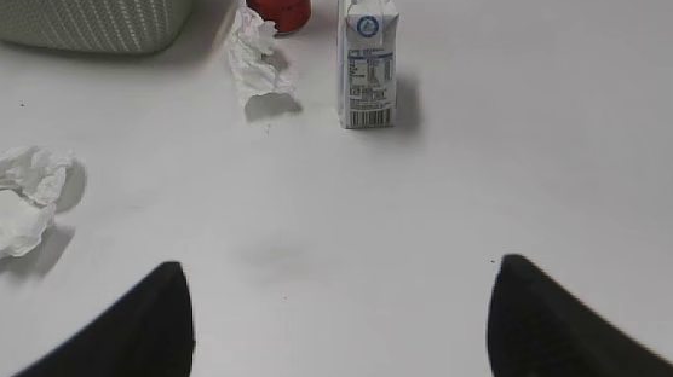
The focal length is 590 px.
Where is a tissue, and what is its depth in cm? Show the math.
Position in the image: (257, 75)
Edge pixels: (229, 61), (274, 48)
Size in pixels = √((274 − 229)² + (61 − 48)²) = 47 px
Actual size ≈ 3.8 cm
Distance = focal length × actual size / size in pixels = 590 × 3.8 / 47 = 47.7 cm
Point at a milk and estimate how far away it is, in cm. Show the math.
Position in the image: (367, 9)
Edge pixels: (338, 44), (395, 44)
Size in pixels = 395 − 338 = 57 px
Actual size ≈ 3.8 cm
Distance = focal length × actual size / size in pixels = 590 × 3.8 / 57 = 39.3 cm
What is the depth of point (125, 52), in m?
0.503
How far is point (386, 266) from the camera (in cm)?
38.4
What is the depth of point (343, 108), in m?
0.443
